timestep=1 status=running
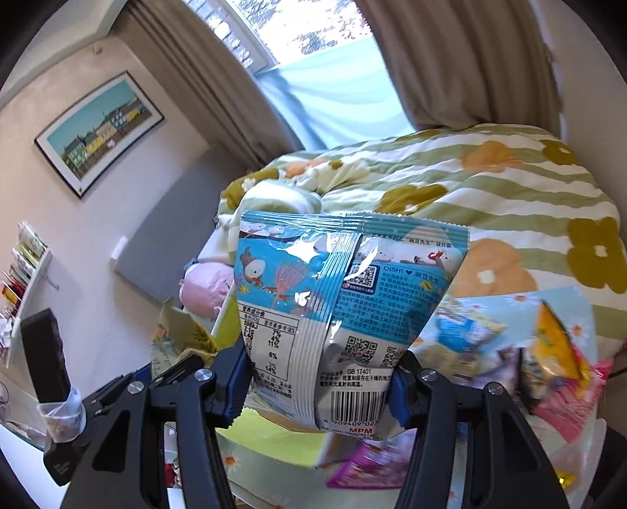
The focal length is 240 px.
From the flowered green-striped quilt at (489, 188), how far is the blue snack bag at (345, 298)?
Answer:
73.0 centimeters.
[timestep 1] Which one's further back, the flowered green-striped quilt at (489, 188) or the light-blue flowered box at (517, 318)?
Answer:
The flowered green-striped quilt.
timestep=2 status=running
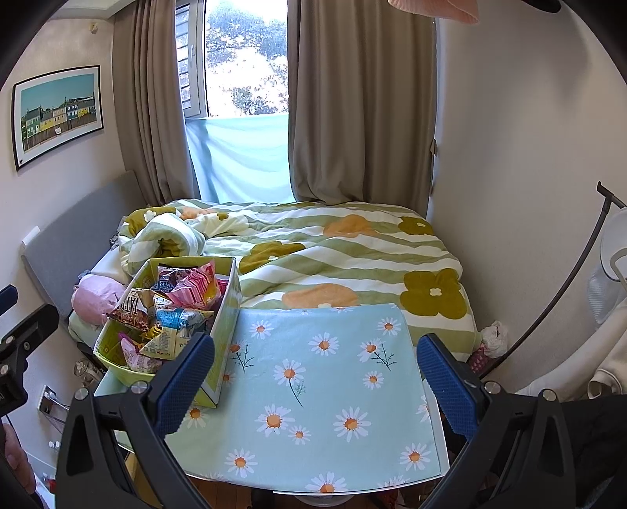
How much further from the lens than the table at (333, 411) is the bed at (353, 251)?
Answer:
61.9 centimeters.
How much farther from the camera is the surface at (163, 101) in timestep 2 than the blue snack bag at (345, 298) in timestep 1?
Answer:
94.8 centimeters.
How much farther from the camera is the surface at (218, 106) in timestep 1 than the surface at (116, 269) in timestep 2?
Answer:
29.3 centimeters.
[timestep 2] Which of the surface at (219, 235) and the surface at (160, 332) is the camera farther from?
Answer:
The surface at (219, 235).
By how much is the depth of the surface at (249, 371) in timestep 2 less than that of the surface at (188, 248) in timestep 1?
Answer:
72.3 centimeters.
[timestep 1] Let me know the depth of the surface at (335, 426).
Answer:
8.7 centimeters.
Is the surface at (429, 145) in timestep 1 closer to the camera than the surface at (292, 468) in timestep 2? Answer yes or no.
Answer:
No.
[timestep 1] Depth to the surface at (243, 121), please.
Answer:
120.4 centimeters.
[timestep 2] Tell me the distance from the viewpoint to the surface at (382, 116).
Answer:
118.0 centimeters.
